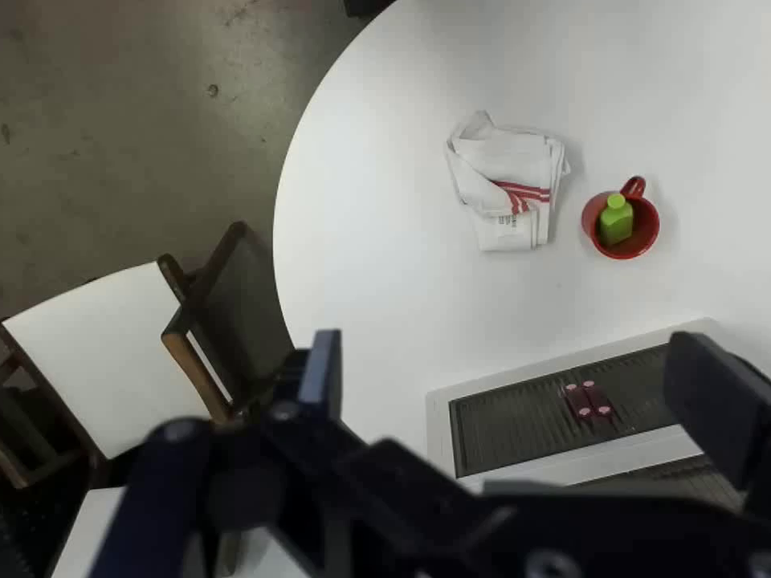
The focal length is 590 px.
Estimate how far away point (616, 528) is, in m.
0.089
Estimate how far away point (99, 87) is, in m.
1.708
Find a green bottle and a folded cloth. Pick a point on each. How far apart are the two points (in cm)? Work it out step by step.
Green bottle: at (615, 225), depth ~ 87.7 cm
Folded cloth: at (510, 168), depth ~ 86.5 cm
Gap in the image plane ~ 18.0 cm
Depth gap = 87.7 - 86.5 = 1.2 cm
Total distance = sqrt(gap in the image plane**2 + depth gap**2) = sqrt(18.0**2 + 1.2**2) = 18.0 cm
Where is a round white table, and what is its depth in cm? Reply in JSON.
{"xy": [389, 201], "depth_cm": 95.1}
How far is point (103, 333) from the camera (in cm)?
155.2
